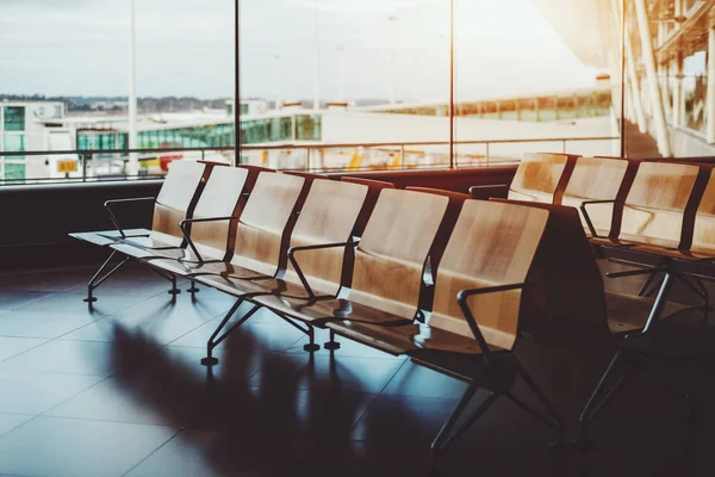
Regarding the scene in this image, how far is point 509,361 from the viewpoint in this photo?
315cm

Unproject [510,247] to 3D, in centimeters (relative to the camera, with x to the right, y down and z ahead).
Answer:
(58, 3, 323)

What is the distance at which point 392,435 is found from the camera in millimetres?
3312

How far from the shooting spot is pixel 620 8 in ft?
33.2

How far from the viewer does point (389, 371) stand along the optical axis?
418 centimetres

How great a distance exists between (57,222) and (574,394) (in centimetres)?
503

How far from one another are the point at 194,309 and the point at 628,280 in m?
3.32

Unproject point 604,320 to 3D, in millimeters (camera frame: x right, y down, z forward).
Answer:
(958, 316, 3283)

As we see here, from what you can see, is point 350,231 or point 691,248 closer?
point 350,231

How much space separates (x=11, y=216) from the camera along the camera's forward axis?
7090mm

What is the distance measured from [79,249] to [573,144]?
21.4 feet

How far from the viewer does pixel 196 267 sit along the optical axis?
4785 mm

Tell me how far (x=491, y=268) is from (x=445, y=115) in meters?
6.41

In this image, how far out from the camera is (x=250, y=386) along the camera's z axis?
13.0 ft

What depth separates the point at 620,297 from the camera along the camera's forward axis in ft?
12.8

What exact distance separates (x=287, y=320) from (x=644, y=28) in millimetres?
8554

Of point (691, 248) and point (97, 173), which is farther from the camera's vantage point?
point (97, 173)

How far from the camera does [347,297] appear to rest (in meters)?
4.09

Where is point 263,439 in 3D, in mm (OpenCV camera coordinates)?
(-361, 776, 3275)

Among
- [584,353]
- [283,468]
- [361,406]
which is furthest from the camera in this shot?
[584,353]

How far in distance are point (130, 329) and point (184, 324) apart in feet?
1.04

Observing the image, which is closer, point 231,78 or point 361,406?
point 361,406

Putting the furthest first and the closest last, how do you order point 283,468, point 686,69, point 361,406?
point 686,69
point 361,406
point 283,468
